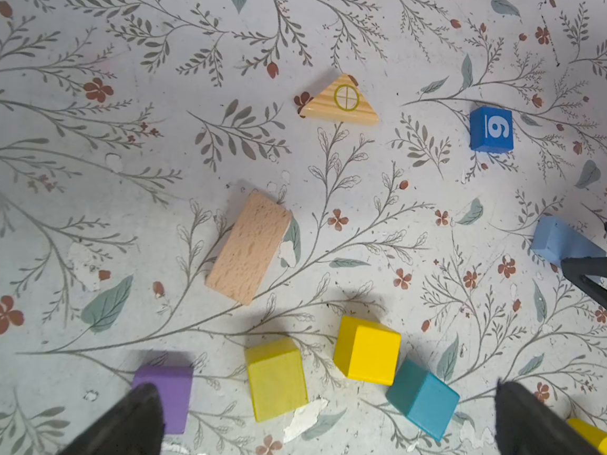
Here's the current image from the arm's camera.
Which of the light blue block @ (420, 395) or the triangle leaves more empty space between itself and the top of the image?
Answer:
the light blue block
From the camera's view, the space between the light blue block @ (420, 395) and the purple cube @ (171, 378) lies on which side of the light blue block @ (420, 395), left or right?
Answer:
left
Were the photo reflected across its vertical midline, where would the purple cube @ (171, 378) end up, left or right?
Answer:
right
